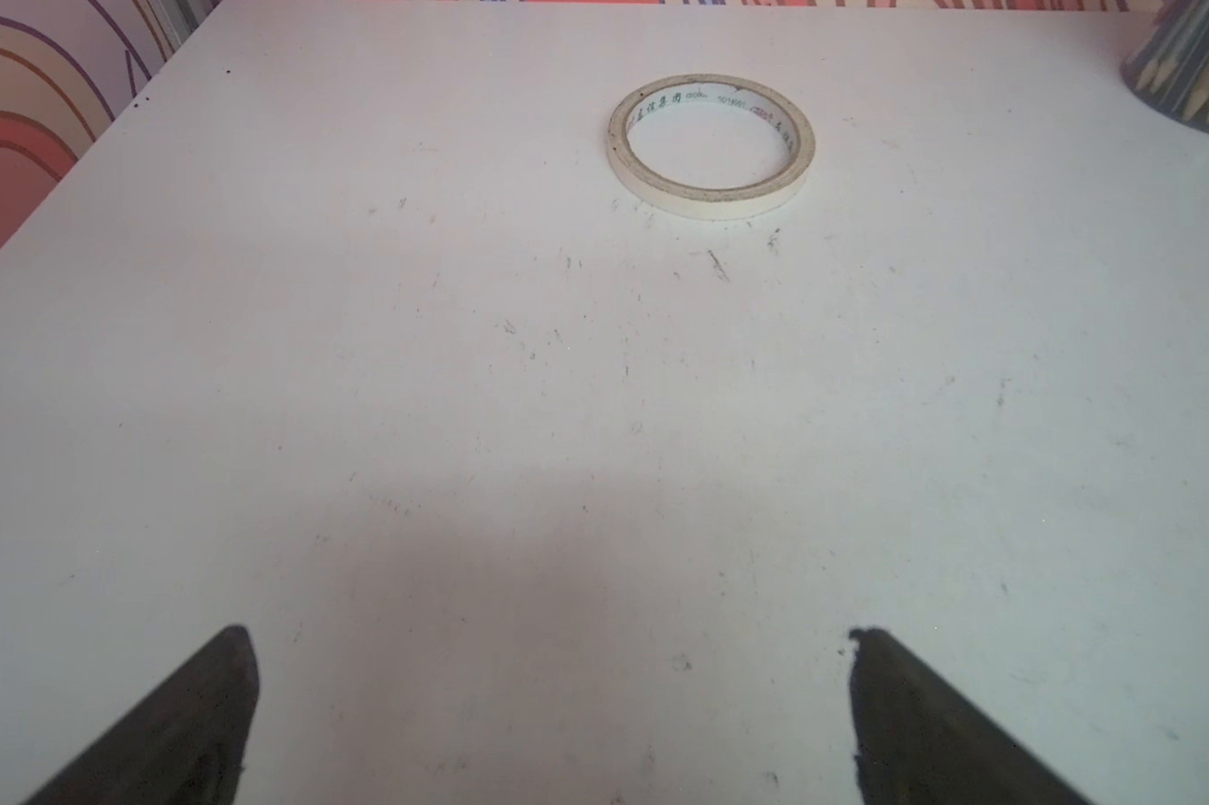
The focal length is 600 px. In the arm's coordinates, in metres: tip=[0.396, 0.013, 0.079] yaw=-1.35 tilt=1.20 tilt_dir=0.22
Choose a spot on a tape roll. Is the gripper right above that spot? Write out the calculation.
Tape roll: at (728, 91)
Where the gripper would land: (549, 739)
Offset right in the picture ≈ 0.092 m
Offset up in the picture ≈ 0.250 m
Picture right, in the arm's axes = (cos(yaw), sin(yaw)) = (cos(-1.35), sin(-1.35)) = (0.219, -0.976)
Picture up, in the arm's axes = (-sin(yaw), cos(yaw)) = (0.976, 0.219)
Move = offset right * picture right + offset up * picture up = 0.092 * (0.219, -0.976) + 0.250 * (0.976, 0.219) = (0.264, -0.035) m
Goal = tip + move = (0.396, 0.013) + (0.264, -0.035) = (0.660, -0.022) m
Length of the move = sqrt(0.264^2 + (-0.035)^2) = 0.266 m
Lined up (within 0.02 m)? 0.266 >= 0.02, so no
